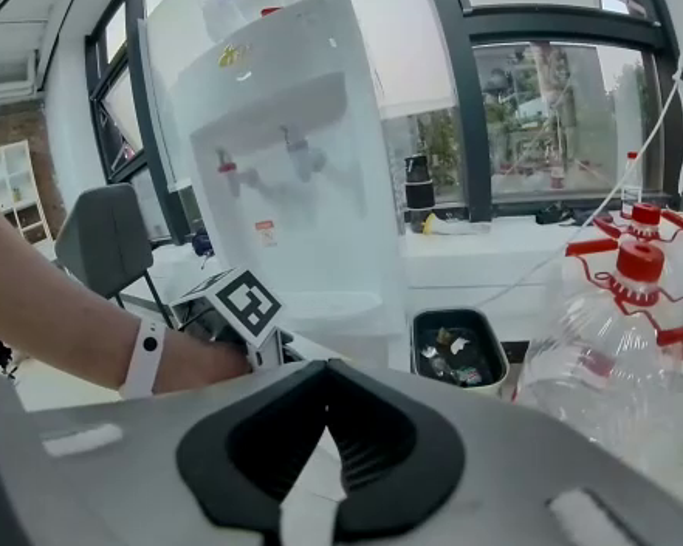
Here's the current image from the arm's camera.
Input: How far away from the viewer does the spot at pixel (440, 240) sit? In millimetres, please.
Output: 657 millimetres
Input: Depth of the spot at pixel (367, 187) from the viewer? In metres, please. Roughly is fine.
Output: 0.25 metres
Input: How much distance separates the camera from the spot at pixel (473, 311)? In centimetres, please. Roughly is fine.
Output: 59 centimetres
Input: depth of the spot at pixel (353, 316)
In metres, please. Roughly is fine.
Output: 0.32 metres
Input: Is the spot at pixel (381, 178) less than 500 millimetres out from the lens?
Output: yes
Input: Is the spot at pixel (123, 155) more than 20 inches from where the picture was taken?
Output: yes
